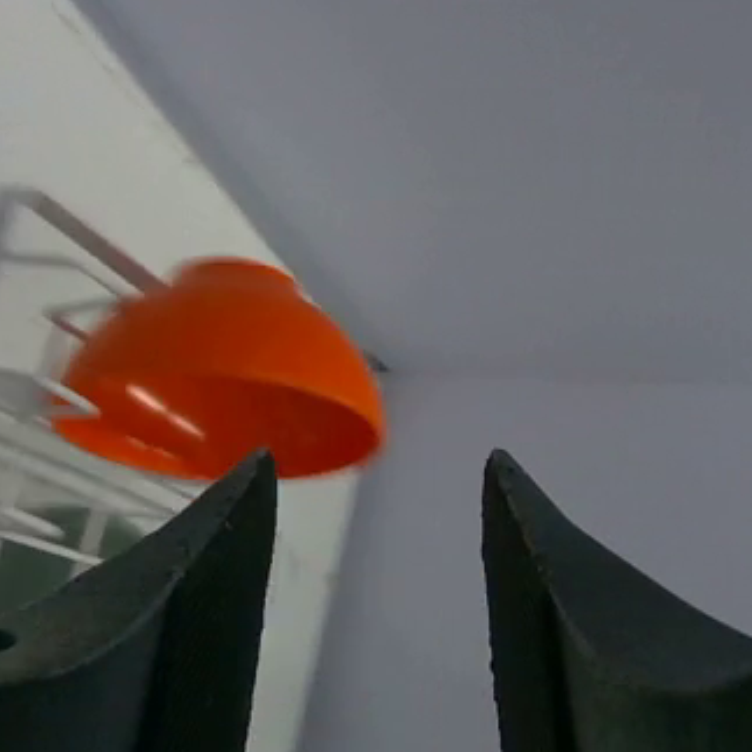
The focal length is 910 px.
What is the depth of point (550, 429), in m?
1.037
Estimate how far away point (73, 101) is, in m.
0.618
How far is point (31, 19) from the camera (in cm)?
57.6
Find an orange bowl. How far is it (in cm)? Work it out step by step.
Location: (215, 366)
Edges: (68, 369), (369, 369)
Size in the image = 369 - 68 = 301 px
True size: about 9.4 cm
Depth = focal length * true size / size in the image = 910 * 9.4 / 301 = 28.4 cm
